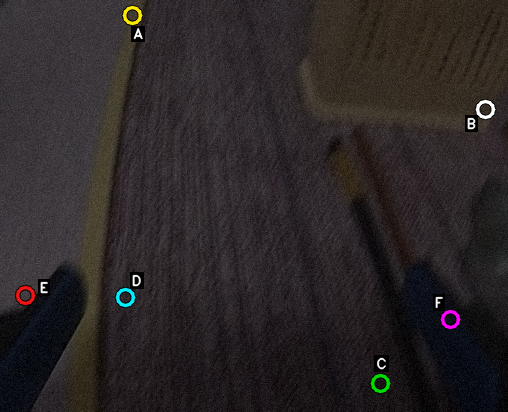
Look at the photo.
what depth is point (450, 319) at 8.6 centimeters.
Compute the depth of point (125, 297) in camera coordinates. 15.4 centimeters.
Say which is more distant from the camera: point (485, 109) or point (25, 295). Point (485, 109).
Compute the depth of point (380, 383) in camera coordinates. 14.0 centimeters.
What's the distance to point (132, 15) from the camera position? 29.6 centimeters.
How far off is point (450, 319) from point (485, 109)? 20.1 centimeters.
